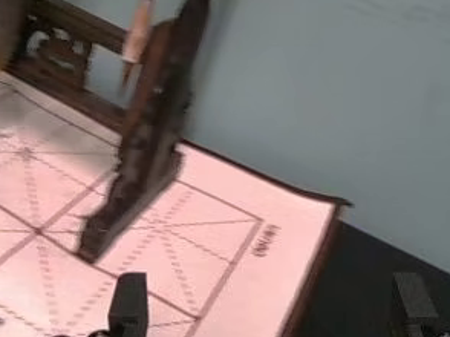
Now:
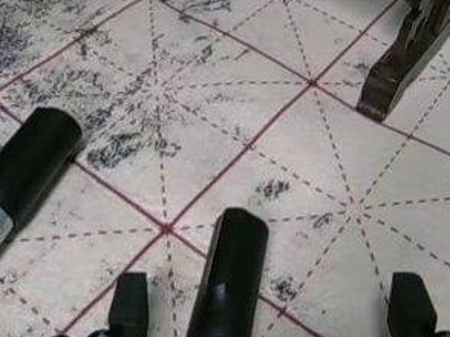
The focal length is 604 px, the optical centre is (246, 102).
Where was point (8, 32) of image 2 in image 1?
out of view
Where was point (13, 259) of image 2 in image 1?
out of view
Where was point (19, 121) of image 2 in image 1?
out of view
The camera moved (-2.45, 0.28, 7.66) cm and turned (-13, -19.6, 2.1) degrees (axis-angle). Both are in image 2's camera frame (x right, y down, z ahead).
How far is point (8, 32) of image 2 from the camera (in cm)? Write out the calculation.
Same point in image 1: out of view, so can't triangulate
Depth by eye ≈ 28.4 cm
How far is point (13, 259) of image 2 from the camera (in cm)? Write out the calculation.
Same point in image 1: out of view, so can't triangulate
Depth by eye ≈ 20.3 cm
